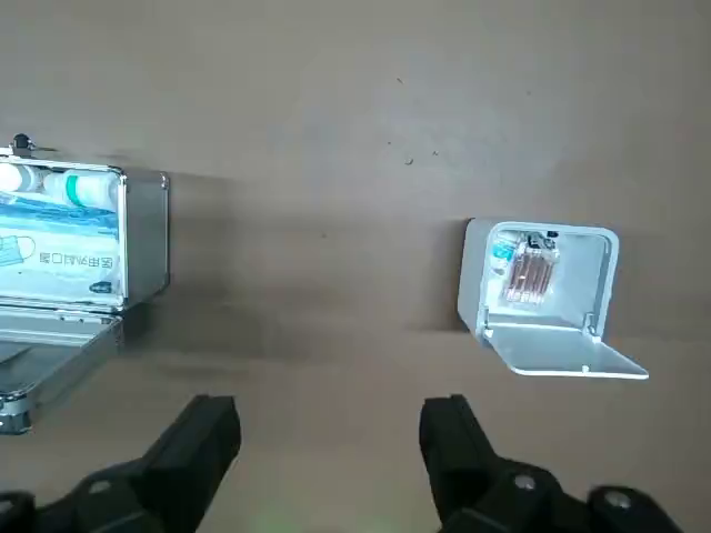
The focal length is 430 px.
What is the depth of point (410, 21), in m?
0.53
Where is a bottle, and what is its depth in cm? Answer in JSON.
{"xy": [72, 188], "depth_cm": 46.0}
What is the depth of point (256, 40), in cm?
53.0
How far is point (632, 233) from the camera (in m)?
0.58
